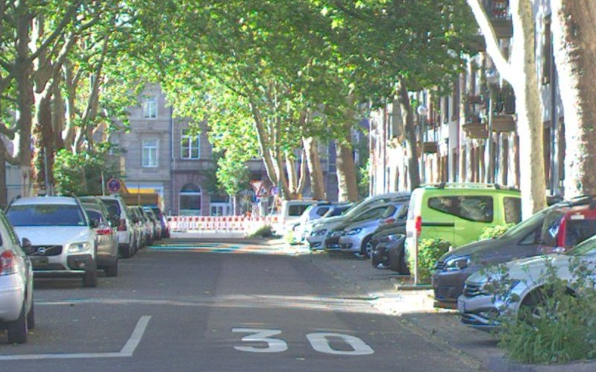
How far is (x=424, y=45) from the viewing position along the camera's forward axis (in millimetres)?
66656

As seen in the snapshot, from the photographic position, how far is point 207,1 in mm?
72388

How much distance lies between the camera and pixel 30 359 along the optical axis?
81.5 feet

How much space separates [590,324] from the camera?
23948 millimetres

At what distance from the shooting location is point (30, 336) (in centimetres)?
2852

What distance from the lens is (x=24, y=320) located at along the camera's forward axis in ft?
91.9

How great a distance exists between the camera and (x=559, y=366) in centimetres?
2298

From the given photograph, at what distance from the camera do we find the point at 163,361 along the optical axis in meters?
24.4

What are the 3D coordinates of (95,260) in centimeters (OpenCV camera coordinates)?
(-345, 127, 4372)

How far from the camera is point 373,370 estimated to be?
23703mm
